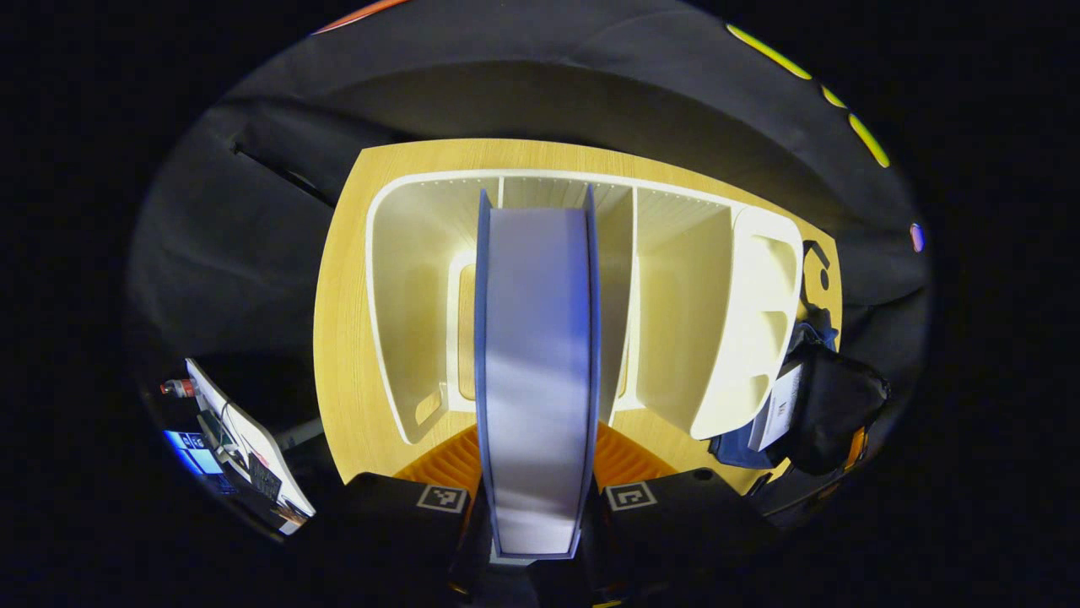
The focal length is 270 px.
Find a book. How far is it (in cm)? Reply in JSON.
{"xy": [537, 371], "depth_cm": 9.3}
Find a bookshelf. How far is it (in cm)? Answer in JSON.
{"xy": [675, 338], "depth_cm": 22.3}
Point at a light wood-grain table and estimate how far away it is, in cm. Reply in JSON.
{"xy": [346, 338], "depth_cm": 28.1}
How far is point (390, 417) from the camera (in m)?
0.28
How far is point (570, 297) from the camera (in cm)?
9.6
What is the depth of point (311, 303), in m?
0.51
